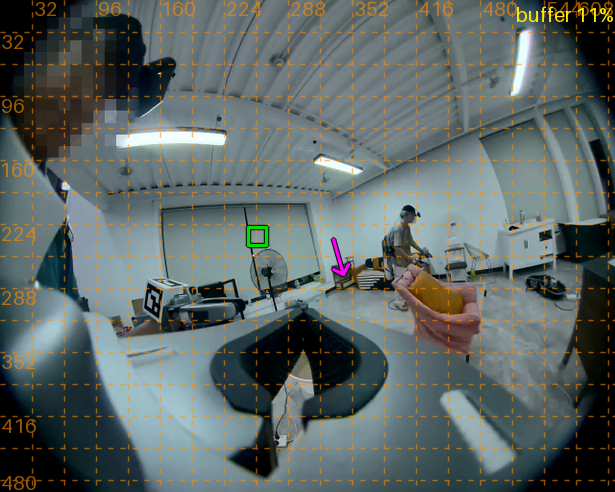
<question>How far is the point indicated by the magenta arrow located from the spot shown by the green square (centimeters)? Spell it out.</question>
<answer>Two hundred seventy-five centimetres.</answer>
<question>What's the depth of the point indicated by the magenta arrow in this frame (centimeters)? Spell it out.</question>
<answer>Four hundred thirty-six centimetres.</answer>
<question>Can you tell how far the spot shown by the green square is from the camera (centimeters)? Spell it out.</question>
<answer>Three hundred thirty-seven centimetres.</answer>
